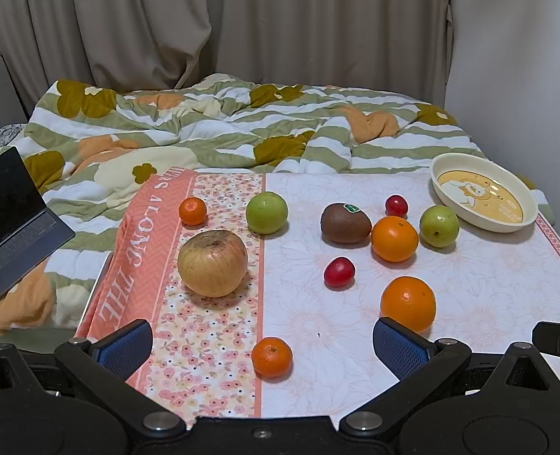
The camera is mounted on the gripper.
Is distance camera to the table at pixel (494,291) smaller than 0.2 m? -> No
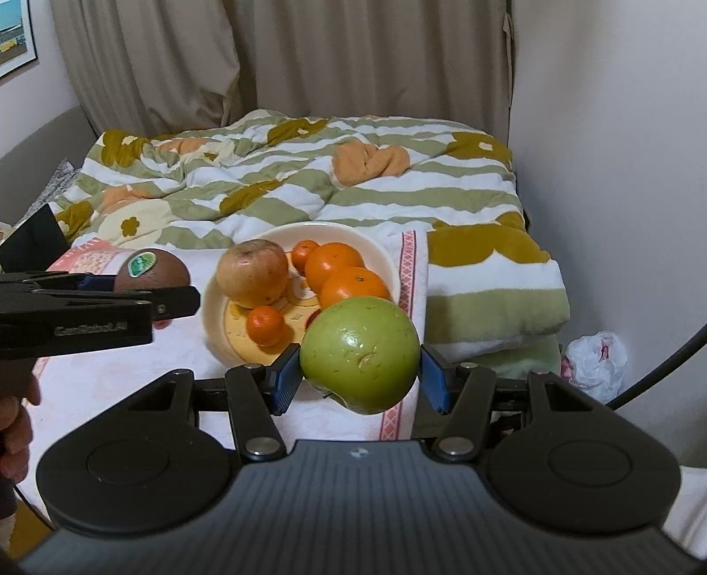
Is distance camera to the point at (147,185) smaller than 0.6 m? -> No
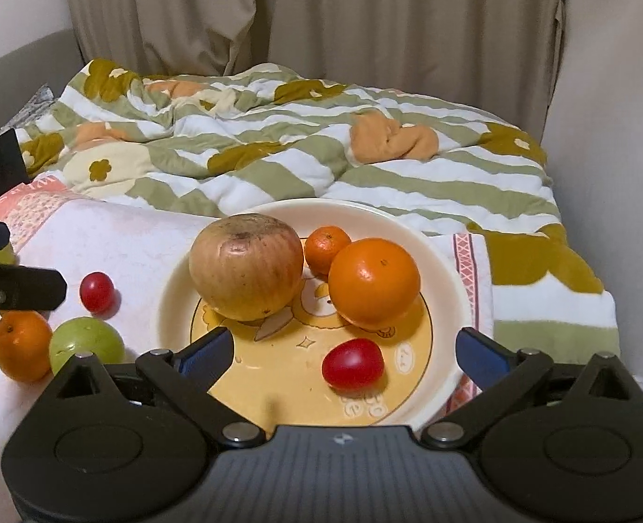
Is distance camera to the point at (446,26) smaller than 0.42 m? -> No
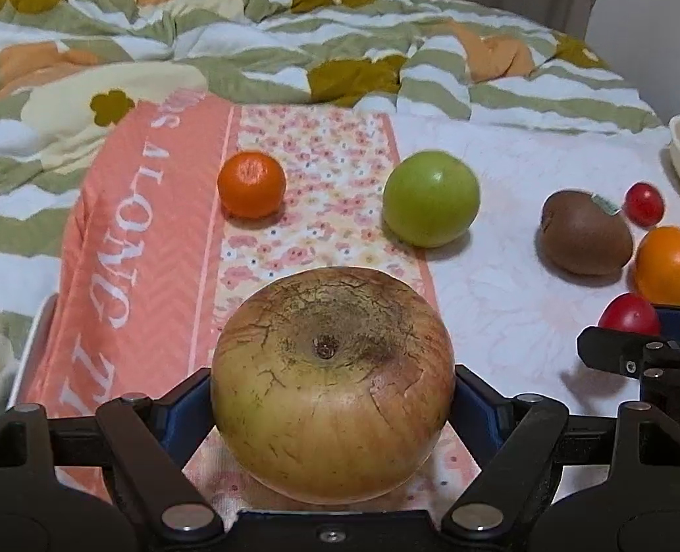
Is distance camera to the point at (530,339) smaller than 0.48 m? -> Yes
